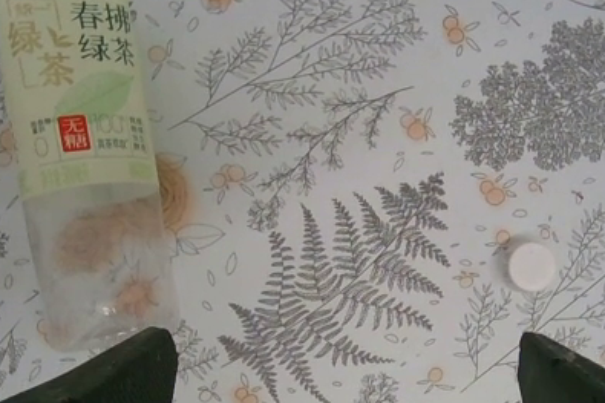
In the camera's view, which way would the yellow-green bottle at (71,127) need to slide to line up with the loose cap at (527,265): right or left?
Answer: Right.
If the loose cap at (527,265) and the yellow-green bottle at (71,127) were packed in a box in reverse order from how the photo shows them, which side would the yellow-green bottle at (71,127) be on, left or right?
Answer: Right.
